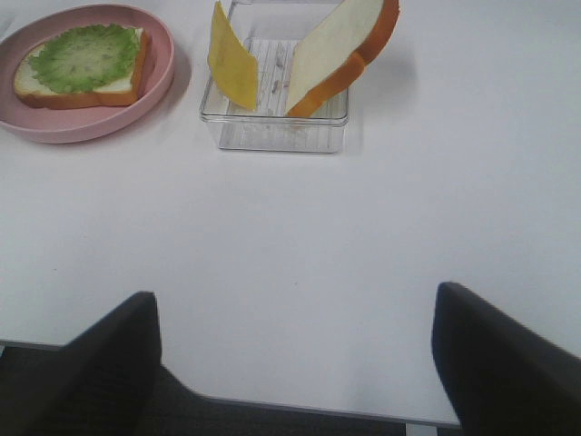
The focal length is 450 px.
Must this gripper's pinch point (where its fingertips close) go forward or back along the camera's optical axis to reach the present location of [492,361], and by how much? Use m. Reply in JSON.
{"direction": "back", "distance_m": 0.029}

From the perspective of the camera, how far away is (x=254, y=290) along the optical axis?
356 millimetres

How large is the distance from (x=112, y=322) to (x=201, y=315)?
25.8 centimetres

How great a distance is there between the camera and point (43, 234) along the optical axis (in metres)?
0.397

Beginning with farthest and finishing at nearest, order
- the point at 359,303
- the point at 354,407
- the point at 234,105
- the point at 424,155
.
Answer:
the point at 234,105 → the point at 424,155 → the point at 359,303 → the point at 354,407

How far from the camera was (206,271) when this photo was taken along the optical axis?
0.368 metres

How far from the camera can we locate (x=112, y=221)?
0.401 metres

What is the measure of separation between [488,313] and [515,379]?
0.70 inches

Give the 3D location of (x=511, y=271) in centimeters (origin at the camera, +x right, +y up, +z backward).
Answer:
(17.0, -5.3, -35.2)

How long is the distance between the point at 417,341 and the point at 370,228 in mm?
98

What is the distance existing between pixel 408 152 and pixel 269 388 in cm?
24.1

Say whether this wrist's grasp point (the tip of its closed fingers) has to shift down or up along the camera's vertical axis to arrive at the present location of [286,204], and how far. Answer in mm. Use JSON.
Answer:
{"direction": "up", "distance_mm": 29}

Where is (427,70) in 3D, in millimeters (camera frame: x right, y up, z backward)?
(144, 139, -483)

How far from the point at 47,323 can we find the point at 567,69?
537 millimetres

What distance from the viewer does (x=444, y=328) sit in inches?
4.45

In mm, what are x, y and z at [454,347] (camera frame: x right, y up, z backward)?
(38, -34, -107)

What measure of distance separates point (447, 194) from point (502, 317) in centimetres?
31.1

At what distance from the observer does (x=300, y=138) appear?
0.417 metres

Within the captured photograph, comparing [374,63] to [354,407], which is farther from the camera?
[374,63]

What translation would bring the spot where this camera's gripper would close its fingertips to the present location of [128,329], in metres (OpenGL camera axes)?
(-0.035, 0.004, 0.022)

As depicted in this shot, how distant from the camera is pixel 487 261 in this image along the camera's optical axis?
358mm

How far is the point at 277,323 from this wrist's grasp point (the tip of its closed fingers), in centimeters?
22.8

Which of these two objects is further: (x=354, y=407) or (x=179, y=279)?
(x=179, y=279)

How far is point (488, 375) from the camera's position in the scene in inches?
3.64

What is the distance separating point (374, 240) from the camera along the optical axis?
37.4 cm

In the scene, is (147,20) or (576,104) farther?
(147,20)

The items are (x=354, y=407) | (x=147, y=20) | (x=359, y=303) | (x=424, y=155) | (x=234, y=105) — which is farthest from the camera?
(x=147, y=20)
